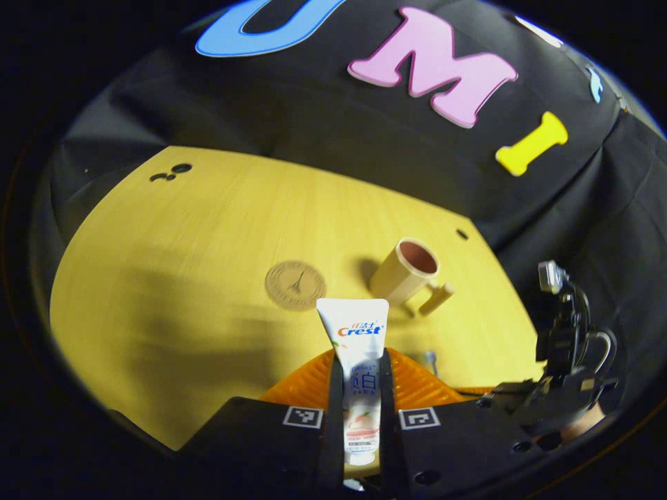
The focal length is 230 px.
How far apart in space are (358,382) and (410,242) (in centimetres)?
27.3

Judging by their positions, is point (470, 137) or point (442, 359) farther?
point (470, 137)

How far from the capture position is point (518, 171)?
1.702 ft

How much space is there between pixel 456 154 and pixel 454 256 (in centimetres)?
34.6

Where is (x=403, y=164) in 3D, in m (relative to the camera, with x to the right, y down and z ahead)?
(0.196, -0.285, 0.583)

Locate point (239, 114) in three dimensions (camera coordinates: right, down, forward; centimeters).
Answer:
(-24.5, -37.1, 41.5)

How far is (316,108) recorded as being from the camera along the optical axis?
0.42 m

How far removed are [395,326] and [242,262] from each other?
260 millimetres

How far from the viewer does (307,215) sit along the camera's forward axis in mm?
453

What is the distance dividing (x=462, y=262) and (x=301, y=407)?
584 mm

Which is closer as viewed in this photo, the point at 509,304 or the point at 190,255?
the point at 190,255

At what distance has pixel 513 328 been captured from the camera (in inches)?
15.60

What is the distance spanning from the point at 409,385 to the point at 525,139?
78.2 cm

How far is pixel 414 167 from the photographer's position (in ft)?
1.92

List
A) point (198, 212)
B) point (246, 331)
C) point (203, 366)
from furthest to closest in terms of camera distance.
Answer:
point (198, 212)
point (246, 331)
point (203, 366)

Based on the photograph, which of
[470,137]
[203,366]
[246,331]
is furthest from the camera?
[470,137]

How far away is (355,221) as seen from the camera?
0.49 metres

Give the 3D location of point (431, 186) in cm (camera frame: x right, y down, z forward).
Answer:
(31.6, -24.3, 65.6)

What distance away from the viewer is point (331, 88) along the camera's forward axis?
1.200 feet

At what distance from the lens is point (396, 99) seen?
0.39m

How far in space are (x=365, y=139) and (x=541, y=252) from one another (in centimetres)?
89.2

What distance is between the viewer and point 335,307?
0.358 feet

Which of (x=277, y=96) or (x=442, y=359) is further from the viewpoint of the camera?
(x=277, y=96)
